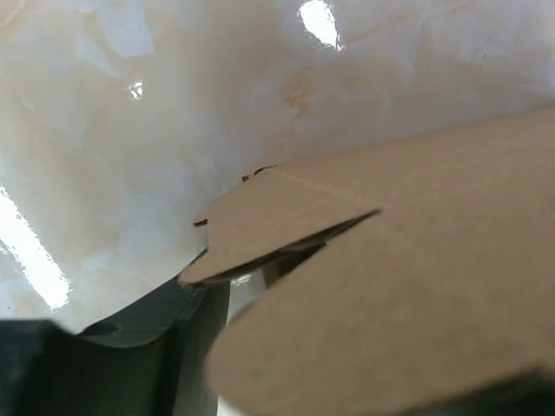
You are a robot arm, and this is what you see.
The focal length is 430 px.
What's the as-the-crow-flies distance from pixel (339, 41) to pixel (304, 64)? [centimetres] 1.4
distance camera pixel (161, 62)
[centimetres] 12.8
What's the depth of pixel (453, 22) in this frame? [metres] 0.144
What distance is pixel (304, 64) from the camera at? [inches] 5.4
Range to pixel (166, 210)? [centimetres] 14.3
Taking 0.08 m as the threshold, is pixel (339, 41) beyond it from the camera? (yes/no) yes
